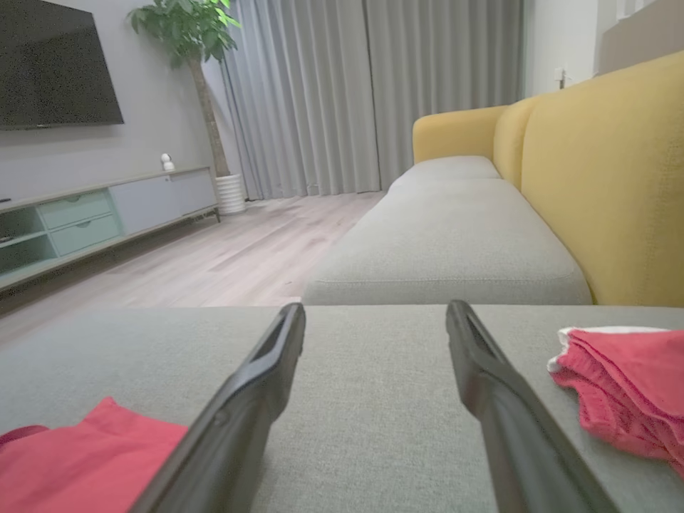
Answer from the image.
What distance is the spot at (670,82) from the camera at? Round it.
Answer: 45 cm
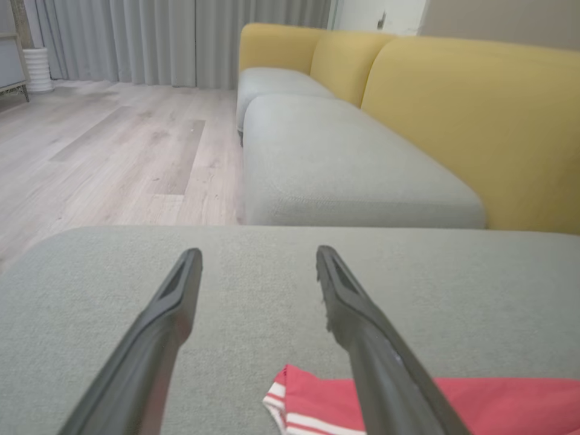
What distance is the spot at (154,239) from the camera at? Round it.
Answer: 42 cm
